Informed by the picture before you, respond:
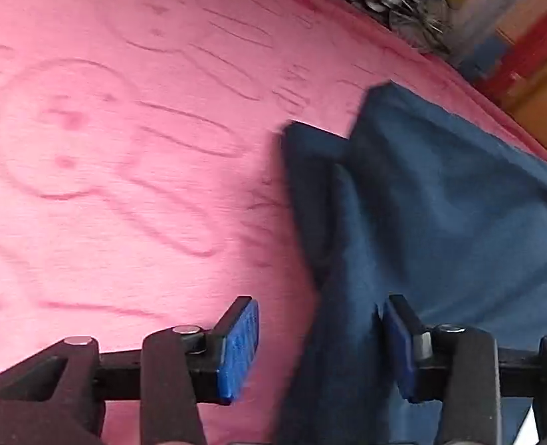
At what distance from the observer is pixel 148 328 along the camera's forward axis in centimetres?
15.3

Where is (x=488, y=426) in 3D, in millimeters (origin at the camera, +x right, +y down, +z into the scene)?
(32, 32, 67)

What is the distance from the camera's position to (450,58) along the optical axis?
0.450 m

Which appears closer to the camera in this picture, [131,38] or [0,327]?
[0,327]

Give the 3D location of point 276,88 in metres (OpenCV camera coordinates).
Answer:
(0.001, -0.072, 0.261)

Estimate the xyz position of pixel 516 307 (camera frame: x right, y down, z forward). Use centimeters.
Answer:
(9.4, 3.5, 17.5)

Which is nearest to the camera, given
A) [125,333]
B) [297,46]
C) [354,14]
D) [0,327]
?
[0,327]

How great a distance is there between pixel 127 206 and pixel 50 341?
5.8 cm

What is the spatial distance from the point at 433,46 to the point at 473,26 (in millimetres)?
58

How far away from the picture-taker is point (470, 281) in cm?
17.5

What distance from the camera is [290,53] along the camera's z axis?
0.945 feet

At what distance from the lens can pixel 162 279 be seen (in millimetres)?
166

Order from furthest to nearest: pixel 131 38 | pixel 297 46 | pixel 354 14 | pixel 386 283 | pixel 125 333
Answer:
1. pixel 354 14
2. pixel 297 46
3. pixel 131 38
4. pixel 386 283
5. pixel 125 333

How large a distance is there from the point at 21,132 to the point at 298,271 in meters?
0.120

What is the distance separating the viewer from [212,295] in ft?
0.567

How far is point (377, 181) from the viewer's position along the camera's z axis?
0.192 m

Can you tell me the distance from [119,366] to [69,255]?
0.067 meters

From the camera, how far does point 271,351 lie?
17.3 cm

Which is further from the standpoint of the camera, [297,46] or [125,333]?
[297,46]

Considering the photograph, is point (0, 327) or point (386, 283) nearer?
point (0, 327)

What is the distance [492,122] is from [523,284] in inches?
11.42

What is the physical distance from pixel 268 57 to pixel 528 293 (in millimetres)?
188

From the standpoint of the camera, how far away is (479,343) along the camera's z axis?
0.308 feet
